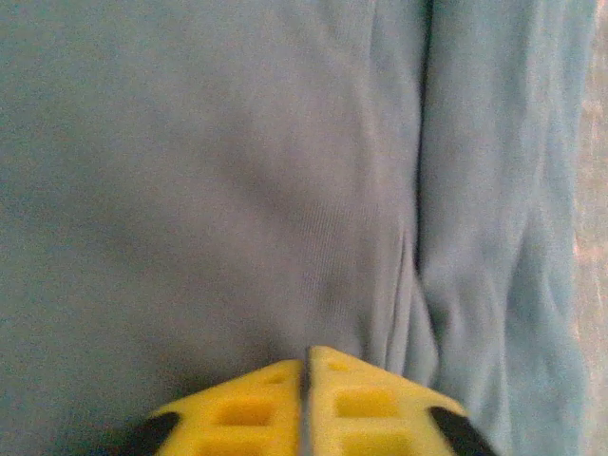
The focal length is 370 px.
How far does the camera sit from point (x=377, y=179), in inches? I'd say 4.5 in.
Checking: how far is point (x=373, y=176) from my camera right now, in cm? Approximately 11.4 cm.
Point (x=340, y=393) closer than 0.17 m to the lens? Yes
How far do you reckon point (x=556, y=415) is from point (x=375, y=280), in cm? About 11.3 cm apart.
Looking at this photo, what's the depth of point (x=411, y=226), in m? It's 0.123 m away.
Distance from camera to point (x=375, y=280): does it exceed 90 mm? Yes
